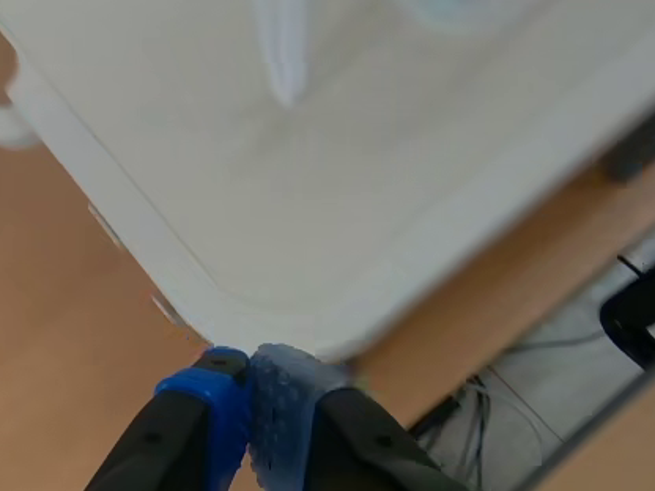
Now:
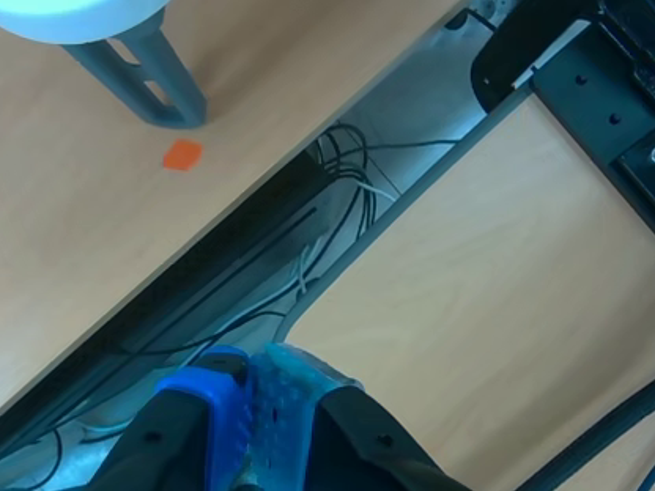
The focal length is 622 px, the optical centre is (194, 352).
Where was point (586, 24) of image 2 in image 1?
out of view
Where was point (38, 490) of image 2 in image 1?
out of view
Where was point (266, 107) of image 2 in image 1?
[414, 363]
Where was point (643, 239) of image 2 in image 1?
out of view
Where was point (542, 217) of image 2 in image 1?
out of view
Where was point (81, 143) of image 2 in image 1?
hidden
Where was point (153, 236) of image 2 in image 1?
hidden
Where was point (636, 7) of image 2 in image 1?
out of view
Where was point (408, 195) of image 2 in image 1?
[563, 452]
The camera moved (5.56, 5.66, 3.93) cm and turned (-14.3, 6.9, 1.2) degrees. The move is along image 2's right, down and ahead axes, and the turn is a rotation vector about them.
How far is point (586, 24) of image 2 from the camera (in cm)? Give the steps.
Same point in image 1: out of view, so can't triangulate
Estimated depth ≈ 36.3 cm
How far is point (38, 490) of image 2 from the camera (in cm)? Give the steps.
Same point in image 1: out of view, so can't triangulate
Estimated depth ≈ 111.2 cm
